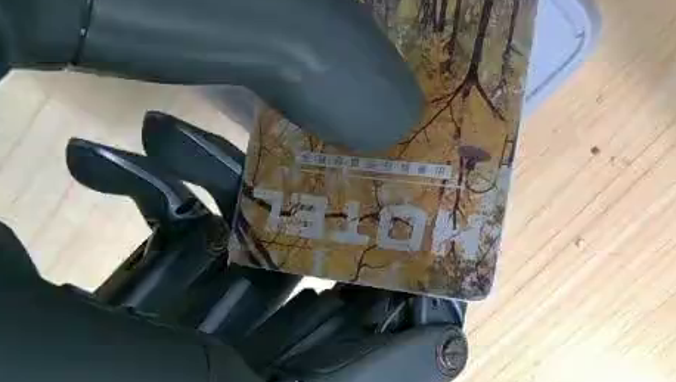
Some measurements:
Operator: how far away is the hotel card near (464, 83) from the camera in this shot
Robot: 4.6 inches
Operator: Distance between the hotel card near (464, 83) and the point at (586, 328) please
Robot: 7.3 inches
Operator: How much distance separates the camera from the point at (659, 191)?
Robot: 9.0 inches
